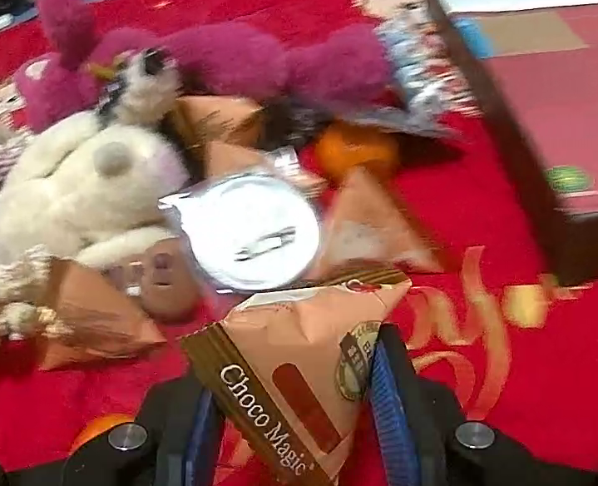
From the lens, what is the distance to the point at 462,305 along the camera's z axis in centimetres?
18.4

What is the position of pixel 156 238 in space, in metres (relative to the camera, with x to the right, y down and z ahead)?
(-0.066, -0.002, 0.233)

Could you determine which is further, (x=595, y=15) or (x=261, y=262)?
(x=595, y=15)

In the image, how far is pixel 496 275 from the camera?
0.631 feet

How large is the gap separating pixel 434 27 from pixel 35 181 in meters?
0.31

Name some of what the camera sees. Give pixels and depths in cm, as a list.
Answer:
- pink plush [234,60]: 25.0 cm
- triangular Choco Magic packet [293,393]: 10.2 cm
- cream plush [85,185]: 21.8 cm
- round silver badge [255,239]: 21.7 cm

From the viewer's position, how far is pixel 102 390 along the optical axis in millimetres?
195

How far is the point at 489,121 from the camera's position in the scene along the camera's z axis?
0.26 meters

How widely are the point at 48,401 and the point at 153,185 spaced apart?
106 mm

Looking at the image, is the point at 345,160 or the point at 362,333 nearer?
the point at 362,333

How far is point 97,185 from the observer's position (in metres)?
0.22

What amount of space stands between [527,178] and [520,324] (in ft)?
0.22

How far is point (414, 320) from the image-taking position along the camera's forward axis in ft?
0.60

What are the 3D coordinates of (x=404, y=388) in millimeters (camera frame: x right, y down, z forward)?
(20, 28, 95)

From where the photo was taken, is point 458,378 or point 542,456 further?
point 458,378

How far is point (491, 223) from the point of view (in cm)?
21.7

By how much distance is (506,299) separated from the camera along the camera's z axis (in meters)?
0.18

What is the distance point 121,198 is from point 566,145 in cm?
21.9
